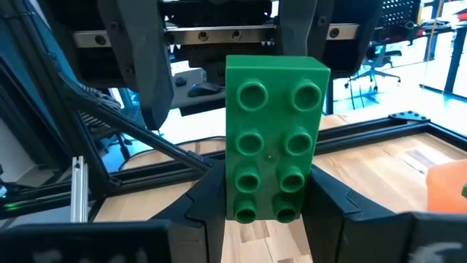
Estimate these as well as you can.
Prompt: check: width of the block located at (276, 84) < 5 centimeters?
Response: Yes

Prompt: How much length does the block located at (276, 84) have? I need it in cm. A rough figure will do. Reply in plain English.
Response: In real life, the block located at (276, 84) is about 7 centimeters long.

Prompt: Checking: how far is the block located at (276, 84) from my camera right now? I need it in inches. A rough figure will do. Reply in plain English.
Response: The z-distance from the camera to the block located at (276, 84) is 3 inches.

